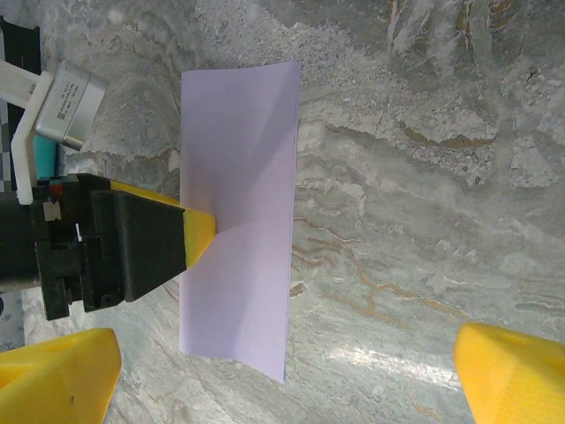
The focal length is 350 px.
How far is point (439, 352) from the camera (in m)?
0.155
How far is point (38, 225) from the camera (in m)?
0.164
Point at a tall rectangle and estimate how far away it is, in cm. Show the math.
Pixel: (238, 221)
Edges: (229, 358), (241, 69)
Apparent size = √((241 - 229)² + (358 - 69)²) = 289 px
Real size ≈ 20.4 cm
Distance from the camera = focal length × real size / apparent size = 350 × 20.4 / 289 = 24.7 cm
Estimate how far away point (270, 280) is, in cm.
22.0
